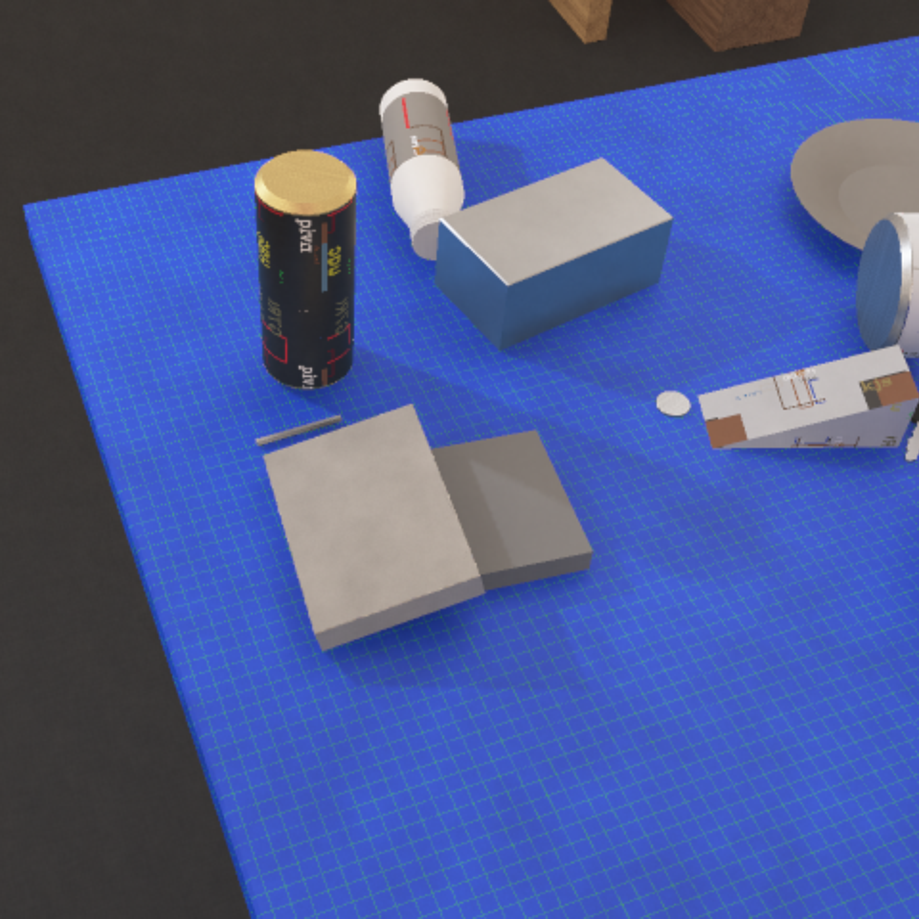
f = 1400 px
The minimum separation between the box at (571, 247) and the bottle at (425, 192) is 0.5 centimeters.
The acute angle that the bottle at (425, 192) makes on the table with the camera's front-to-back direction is 11 deg.
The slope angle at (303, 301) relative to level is 90 deg.
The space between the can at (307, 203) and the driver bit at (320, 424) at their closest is 2.2 centimeters.
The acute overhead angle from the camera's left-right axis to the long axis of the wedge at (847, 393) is 4 deg.
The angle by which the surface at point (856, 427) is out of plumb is 0 deg.
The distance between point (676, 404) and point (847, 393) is 9.5 centimeters.
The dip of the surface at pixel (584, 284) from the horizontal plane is 90 deg.
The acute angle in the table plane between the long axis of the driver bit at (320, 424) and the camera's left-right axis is 26 deg.
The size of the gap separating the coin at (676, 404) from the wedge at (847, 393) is 0.7 centimeters.
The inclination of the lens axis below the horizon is 48 deg.
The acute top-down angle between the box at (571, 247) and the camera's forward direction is 51 deg.
